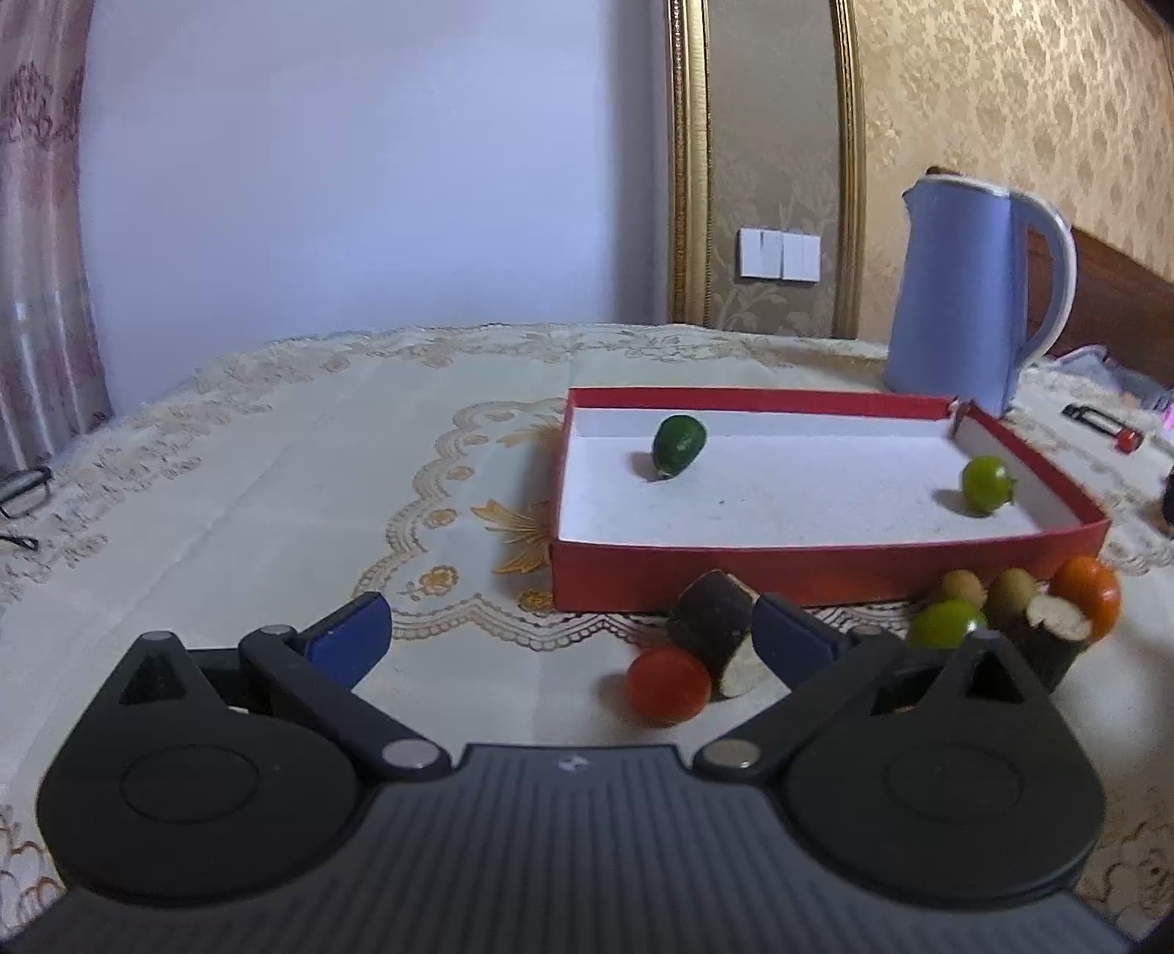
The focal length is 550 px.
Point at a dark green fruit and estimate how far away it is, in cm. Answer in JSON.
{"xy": [679, 445], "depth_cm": 31.8}
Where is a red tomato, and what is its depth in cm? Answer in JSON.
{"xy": [670, 685], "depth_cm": 16.3}
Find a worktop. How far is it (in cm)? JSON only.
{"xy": [257, 456], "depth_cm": 36.6}
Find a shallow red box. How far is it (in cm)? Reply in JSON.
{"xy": [738, 566], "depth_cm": 21.1}
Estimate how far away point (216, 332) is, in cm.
91.7
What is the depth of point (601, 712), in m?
0.17
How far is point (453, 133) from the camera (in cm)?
85.0
